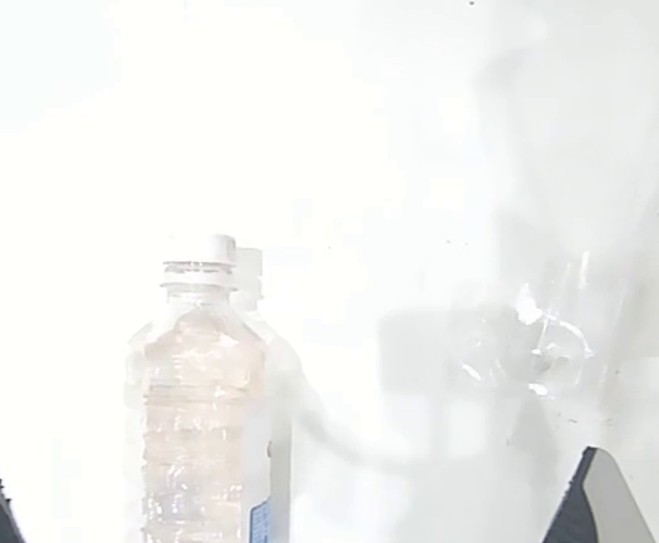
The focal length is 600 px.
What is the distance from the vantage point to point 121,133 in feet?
0.95

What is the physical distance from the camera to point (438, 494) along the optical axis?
0.901 ft

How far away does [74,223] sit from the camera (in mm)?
287

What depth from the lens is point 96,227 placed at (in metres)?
0.29

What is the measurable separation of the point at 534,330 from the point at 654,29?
0.436 feet

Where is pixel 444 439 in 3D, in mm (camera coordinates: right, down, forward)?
(55, 77, 276)

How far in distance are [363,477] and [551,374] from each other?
9.8 centimetres

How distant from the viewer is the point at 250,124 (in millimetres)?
286

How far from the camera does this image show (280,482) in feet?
0.91

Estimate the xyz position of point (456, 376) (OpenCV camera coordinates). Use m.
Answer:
(0.058, 0.048, 0.278)

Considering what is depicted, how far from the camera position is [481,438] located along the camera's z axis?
275 mm

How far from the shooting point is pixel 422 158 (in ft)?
0.93

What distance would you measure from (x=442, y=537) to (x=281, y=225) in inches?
6.53

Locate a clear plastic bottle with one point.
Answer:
[200, 494]

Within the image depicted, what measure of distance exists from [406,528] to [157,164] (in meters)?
0.21
